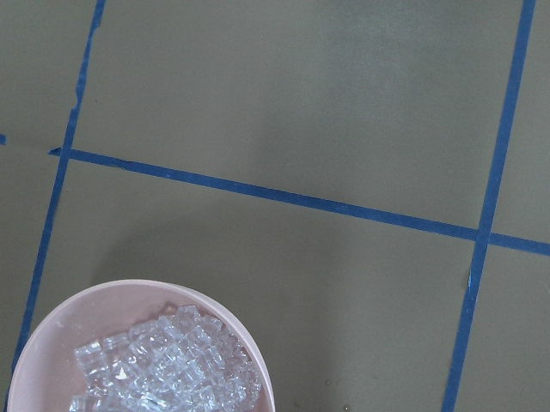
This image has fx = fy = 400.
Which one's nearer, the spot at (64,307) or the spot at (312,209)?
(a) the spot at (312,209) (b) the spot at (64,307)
(b)
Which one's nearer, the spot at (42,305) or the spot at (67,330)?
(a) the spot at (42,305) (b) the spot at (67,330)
(b)
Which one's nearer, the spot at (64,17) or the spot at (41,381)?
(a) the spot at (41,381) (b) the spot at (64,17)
(a)
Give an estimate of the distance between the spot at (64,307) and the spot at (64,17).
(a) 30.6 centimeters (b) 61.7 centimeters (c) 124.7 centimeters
(a)
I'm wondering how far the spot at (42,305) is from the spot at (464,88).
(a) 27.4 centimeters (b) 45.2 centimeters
(b)
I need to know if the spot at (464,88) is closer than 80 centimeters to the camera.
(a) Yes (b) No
(a)
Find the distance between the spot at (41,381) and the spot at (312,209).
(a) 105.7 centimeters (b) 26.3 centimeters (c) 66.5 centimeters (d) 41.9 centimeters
(b)
